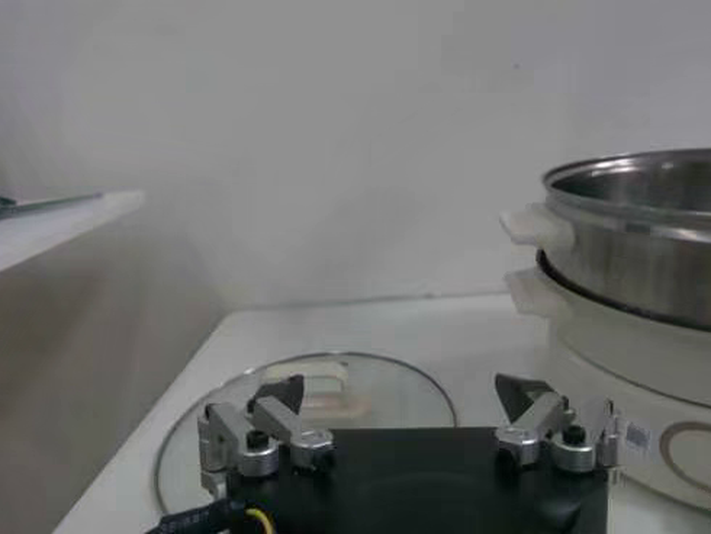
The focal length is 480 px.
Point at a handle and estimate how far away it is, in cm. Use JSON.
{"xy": [534, 227], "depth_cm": 36.9}
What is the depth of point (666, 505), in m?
0.345
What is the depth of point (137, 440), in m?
0.473
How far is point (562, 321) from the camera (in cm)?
37.6
